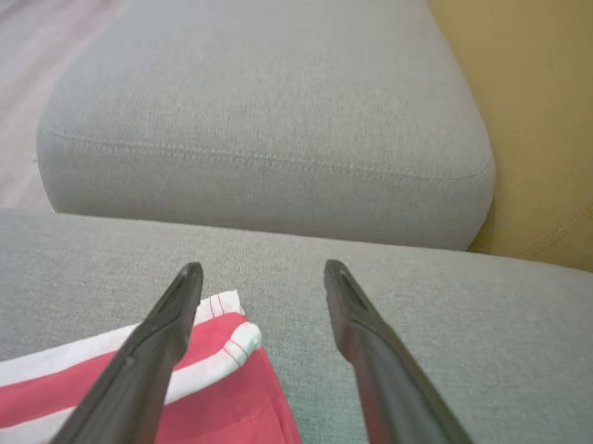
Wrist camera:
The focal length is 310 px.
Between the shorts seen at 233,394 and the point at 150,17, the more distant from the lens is the point at 150,17.
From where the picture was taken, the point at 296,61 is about 0.394 meters away.
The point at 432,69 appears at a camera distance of 0.449 meters.
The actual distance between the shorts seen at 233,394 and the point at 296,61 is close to 0.382 meters.
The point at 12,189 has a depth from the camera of 0.646 meters.
